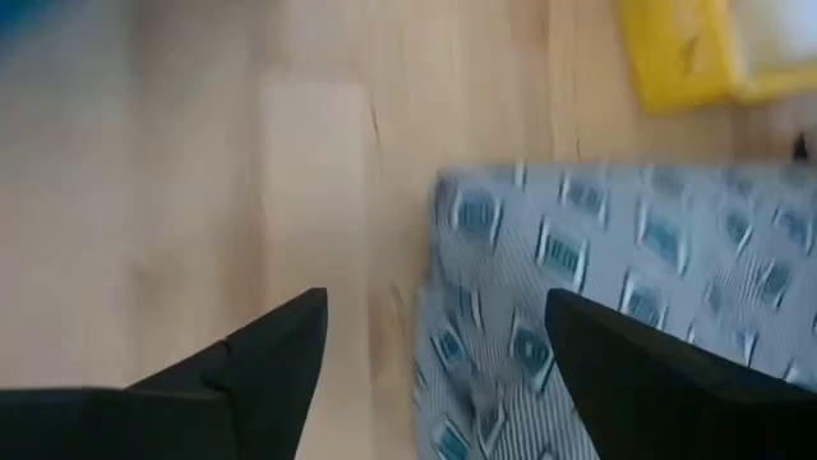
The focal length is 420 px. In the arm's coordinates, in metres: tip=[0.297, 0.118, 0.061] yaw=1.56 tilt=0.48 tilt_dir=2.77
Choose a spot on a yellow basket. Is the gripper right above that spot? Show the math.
Yellow basket: pixel (679, 31)
Spot straight below the gripper: (397, 288)
Gap right in the picture ≈ 0.123 m
Gap up in the picture ≈ 0.114 m
Picture right, in the arm's axes = (cos(yaw), sin(yaw)) = (cos(1.56), sin(1.56)) = (0.011, 1.000)
Picture up, in the arm's axes = (-sin(yaw), cos(yaw)) = (-1.000, 0.011)
Move = gap right × picture right + gap up × picture up = 0.123 × (0.011, 1.000) + 0.114 × (-1.000, 0.011) = (-0.113, 0.124) m
Target = tip + move = (0.297, 0.118) + (-0.113, 0.124) = (0.184, 0.242) m
Distance to move = √((-0.113)² + 0.124²) = 0.168 m
Lined up (within 0.02 m)? 0.168 ≥ 0.02, so no
